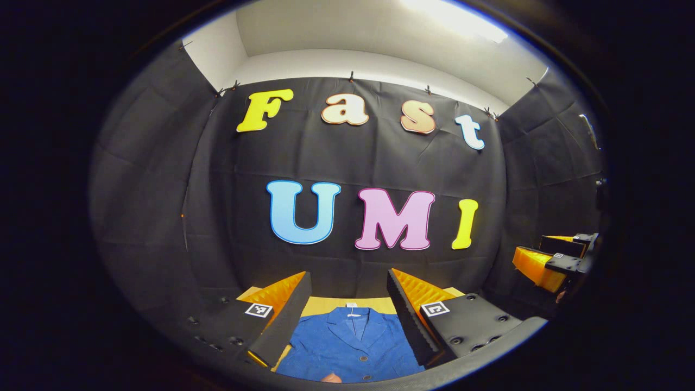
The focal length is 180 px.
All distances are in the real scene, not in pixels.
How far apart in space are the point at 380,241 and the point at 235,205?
0.71 metres

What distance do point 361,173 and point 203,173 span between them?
83.5 centimetres

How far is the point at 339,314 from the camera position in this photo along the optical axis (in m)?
0.55

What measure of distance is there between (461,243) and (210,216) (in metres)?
1.31

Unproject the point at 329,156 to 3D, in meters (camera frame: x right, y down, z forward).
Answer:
(-0.083, -0.217, 0.759)

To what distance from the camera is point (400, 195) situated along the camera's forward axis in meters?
0.74

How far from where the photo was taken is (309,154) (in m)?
0.75

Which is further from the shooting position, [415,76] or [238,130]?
[415,76]

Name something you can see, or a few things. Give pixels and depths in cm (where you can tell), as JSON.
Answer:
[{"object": "blue buttoned garment", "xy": [353, 342]}, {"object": "wooden table", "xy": [326, 305], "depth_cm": 63.2}]

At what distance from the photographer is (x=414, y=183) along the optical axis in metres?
0.74

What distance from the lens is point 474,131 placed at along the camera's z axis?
74.5 centimetres

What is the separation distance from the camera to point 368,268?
2.380 ft

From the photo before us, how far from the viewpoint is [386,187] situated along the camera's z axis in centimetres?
74.2

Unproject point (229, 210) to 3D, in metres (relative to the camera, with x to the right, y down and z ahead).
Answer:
(-0.592, 0.067, 0.720)

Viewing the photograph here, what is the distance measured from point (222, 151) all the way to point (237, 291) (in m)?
0.91

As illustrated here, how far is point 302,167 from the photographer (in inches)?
29.37
